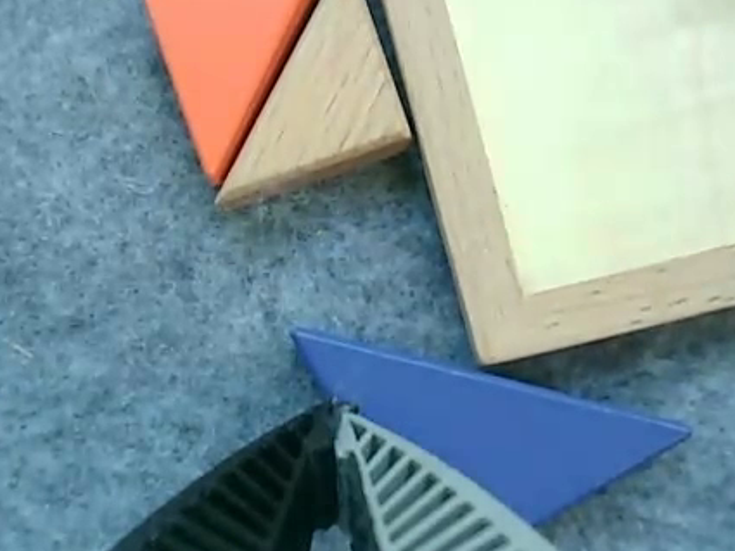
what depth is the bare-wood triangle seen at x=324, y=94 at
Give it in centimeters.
roughly 12.9 centimeters

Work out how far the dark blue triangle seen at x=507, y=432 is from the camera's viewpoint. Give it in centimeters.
roughly 12.0 centimeters

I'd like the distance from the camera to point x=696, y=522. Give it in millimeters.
roughly 126 millimeters

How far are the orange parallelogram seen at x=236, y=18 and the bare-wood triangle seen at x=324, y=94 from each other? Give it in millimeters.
roughly 19 millimeters

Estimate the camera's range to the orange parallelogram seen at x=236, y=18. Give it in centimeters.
roughly 13.1 centimeters

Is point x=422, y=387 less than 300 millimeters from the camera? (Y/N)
Y

